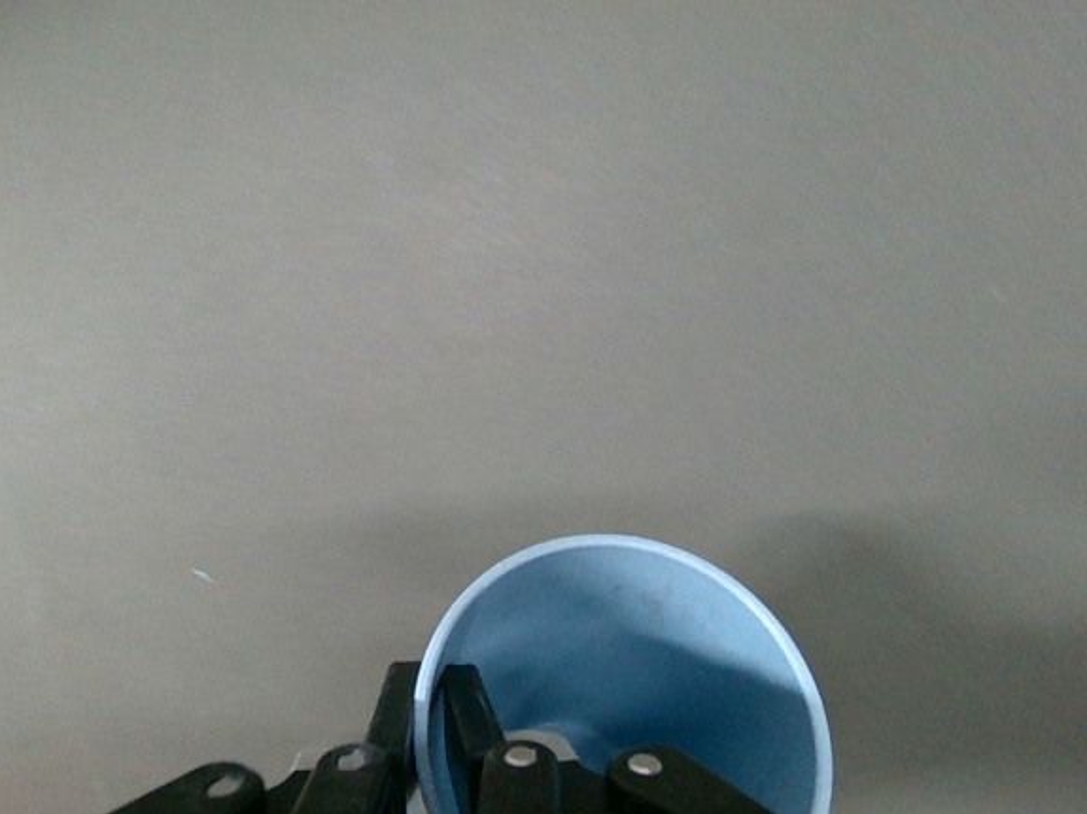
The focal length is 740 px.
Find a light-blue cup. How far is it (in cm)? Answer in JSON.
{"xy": [634, 661], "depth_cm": 18.7}
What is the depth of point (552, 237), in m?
0.244
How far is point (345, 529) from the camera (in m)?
0.309
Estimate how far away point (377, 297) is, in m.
0.279
